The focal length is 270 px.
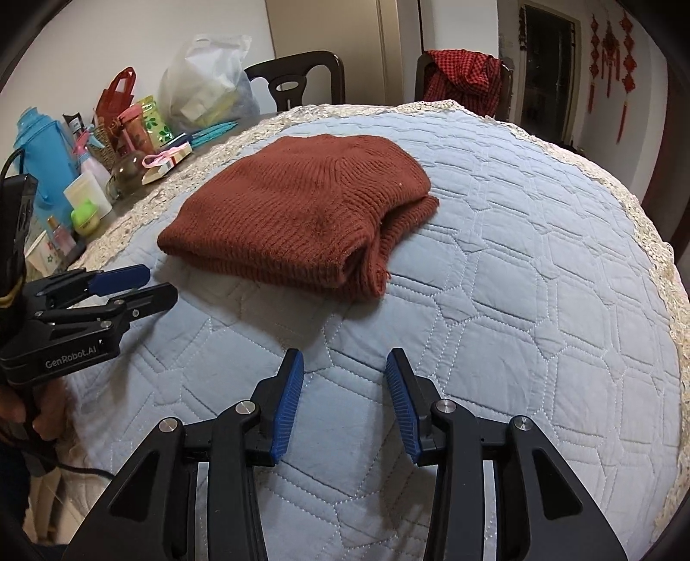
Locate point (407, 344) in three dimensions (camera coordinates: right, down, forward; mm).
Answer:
(33, 27, 129)

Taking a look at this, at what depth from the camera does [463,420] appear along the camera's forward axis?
0.229 feet

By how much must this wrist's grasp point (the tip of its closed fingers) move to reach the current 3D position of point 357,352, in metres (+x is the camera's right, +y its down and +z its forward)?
(0.006, -0.006, 0.000)

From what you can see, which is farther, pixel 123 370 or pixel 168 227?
pixel 168 227

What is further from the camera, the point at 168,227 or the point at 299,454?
the point at 168,227

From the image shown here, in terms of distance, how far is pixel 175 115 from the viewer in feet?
1.941

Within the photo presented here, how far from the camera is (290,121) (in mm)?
461

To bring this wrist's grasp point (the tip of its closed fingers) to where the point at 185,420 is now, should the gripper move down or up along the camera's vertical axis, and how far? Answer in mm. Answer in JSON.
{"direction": "down", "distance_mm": 31}

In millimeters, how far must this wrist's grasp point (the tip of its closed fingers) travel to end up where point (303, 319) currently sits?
34

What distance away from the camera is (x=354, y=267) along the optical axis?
0.437 ft

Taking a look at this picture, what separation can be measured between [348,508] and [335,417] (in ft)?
0.141

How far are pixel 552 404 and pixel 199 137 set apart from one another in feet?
2.694

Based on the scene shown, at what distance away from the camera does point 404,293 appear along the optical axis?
0.492 feet

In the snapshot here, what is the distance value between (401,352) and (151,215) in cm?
33.8

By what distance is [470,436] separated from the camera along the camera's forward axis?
0.206 feet

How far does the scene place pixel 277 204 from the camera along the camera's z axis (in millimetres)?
158

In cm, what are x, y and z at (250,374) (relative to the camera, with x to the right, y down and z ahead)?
(-4.7, 4.3, 12.6)

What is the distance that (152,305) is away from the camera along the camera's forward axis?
0.452 ft

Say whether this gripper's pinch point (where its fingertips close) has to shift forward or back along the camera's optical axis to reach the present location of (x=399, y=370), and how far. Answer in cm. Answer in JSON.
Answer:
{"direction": "back", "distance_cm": 2.8}

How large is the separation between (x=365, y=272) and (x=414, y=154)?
0.222 meters

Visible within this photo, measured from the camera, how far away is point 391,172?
0.176 metres

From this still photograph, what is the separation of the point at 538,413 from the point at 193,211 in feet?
0.825

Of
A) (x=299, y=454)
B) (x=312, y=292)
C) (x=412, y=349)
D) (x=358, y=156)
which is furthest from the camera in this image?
(x=358, y=156)

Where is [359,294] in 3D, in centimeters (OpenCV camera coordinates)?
(0.9, 0.2, 14.2)

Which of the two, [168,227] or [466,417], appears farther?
[168,227]

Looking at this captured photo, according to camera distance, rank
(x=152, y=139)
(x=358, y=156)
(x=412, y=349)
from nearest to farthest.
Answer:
(x=412, y=349) → (x=358, y=156) → (x=152, y=139)

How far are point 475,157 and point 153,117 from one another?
897mm
